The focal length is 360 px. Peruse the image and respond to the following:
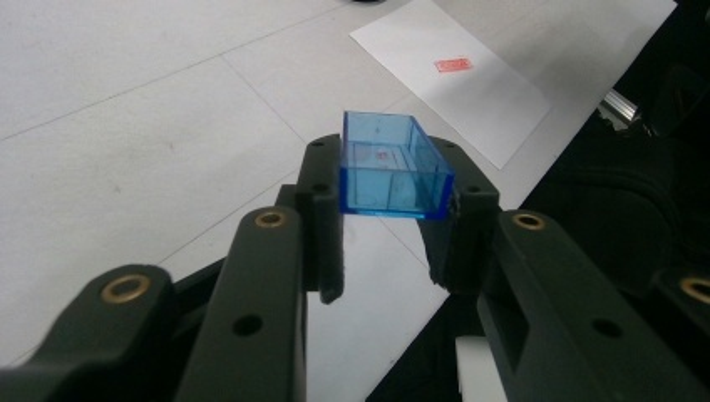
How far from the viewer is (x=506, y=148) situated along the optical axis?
0.26 m

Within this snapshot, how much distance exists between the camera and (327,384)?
0.16m

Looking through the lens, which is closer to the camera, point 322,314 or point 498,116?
point 322,314

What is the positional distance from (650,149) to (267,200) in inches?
13.21

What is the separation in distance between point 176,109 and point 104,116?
0.03m

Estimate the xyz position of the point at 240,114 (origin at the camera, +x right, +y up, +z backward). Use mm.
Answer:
(-67, 50, -212)

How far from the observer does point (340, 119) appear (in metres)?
0.23

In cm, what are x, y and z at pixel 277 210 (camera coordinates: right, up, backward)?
(-1.8, -0.2, -8.2)

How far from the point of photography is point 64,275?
0.491 ft

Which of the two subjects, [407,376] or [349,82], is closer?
[407,376]

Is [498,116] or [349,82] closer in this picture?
[349,82]

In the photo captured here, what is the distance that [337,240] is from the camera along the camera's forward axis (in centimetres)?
8.9

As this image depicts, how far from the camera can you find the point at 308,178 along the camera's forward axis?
9.3cm

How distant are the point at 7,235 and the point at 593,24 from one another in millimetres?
516

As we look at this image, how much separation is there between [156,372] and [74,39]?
0.744 feet

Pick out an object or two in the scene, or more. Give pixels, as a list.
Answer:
- clear blue plastic stamp cap [387, 166]

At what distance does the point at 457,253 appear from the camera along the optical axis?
0.303 feet

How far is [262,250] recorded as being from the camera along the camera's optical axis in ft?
0.23
